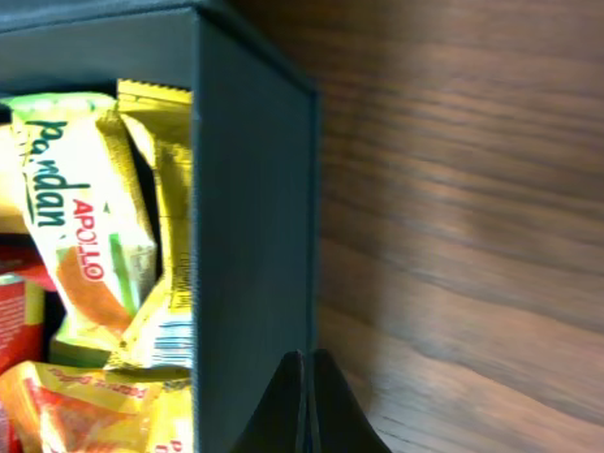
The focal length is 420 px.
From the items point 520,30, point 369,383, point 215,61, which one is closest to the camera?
point 215,61

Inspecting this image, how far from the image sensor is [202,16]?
0.090 m

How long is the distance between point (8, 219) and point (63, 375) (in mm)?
71

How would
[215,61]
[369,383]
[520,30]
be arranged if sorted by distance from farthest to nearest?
1. [369,383]
2. [520,30]
3. [215,61]

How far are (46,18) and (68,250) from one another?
8.7 centimetres

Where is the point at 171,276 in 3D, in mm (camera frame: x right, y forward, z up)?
(-42, 137, -16)

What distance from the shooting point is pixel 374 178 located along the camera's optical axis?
157 mm

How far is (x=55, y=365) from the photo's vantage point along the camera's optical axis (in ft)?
0.565

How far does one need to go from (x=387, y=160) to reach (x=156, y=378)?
0.115 m

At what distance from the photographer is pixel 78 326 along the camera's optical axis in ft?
0.527

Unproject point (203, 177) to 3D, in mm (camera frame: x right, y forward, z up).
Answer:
(-22, 95, 11)

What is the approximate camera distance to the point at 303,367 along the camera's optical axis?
0.086m

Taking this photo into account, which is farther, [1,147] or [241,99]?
[1,147]

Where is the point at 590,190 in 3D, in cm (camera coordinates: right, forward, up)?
(9.3, 13.5, 1.2)

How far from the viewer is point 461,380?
0.152 metres

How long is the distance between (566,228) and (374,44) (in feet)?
0.301

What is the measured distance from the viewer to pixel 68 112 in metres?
0.151

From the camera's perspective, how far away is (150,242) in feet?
0.517

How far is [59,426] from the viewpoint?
0.529 feet

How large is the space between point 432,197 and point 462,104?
3.3 centimetres

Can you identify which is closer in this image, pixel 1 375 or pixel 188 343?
pixel 188 343

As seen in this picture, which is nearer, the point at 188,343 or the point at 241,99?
the point at 241,99

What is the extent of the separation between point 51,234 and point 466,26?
16.6cm
